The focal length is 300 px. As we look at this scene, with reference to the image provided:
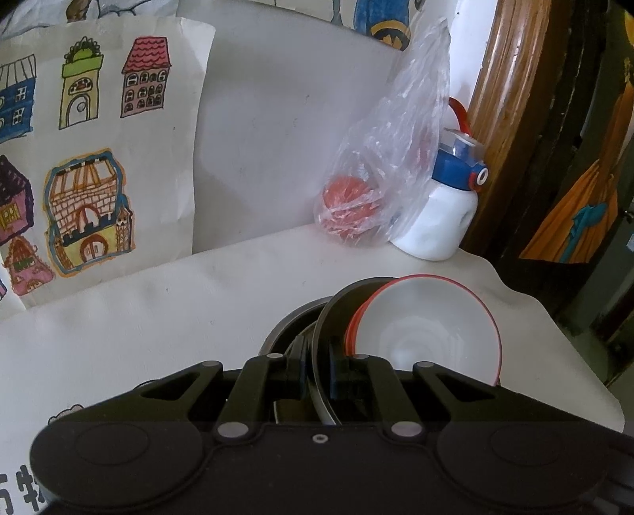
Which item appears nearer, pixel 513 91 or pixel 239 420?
pixel 239 420

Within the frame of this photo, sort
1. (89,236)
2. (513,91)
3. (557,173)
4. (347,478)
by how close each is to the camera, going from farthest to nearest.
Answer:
1. (557,173)
2. (513,91)
3. (89,236)
4. (347,478)

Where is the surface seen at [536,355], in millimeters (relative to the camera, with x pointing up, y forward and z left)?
(-92, 258, -243)

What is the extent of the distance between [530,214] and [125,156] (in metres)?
0.71

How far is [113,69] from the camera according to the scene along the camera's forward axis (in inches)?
5.21

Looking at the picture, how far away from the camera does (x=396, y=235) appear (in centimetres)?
34.9

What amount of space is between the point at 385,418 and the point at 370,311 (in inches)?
3.82

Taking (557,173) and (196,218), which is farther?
(557,173)

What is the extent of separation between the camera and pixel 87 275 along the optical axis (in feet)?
0.68

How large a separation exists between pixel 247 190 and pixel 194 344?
0.16m

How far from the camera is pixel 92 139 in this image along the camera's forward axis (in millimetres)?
155

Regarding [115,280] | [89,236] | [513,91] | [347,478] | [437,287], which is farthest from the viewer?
[513,91]

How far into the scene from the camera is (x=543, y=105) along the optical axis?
0.32 metres

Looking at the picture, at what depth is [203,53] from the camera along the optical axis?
162mm

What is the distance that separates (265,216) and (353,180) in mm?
104

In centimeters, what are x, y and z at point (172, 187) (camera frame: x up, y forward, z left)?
(7.3, 22.7, 12.6)

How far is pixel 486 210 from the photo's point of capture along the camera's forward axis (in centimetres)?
39.6

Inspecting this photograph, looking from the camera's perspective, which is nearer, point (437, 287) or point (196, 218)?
point (437, 287)

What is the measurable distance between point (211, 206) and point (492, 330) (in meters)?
0.26

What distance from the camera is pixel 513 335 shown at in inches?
10.87

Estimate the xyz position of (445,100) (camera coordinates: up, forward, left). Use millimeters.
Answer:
(166, 230, -121)

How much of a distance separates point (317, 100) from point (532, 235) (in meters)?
0.62

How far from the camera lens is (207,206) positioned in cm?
26.5
